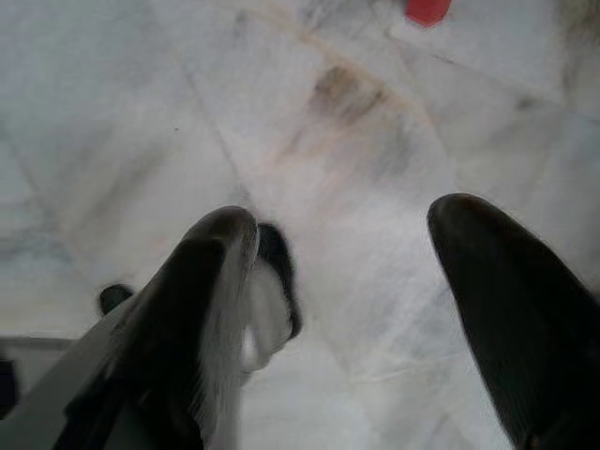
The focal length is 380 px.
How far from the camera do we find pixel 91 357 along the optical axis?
0.225 feet

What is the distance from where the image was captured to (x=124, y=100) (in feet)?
2.00

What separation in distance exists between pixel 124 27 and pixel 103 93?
0.11 m

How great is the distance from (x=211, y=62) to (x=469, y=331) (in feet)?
2.00

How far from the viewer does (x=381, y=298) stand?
61.2cm

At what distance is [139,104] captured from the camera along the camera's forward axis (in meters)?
0.61

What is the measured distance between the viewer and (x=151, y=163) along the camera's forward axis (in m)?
0.61

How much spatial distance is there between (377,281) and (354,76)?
1.065 ft

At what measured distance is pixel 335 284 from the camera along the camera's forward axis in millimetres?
616

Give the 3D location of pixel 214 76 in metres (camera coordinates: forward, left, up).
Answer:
(0.602, 0.139, 0.222)

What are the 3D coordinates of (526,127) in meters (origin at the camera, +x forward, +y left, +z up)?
(0.591, -0.347, 0.138)

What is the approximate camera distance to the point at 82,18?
0.60m

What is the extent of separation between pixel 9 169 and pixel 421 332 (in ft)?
2.38

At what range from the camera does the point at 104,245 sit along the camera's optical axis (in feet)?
2.05

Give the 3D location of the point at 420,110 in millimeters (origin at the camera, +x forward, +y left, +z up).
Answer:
(592, -183, 166)

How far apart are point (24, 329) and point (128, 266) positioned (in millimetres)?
215

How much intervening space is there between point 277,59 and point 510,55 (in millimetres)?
356

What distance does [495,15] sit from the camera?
0.58m
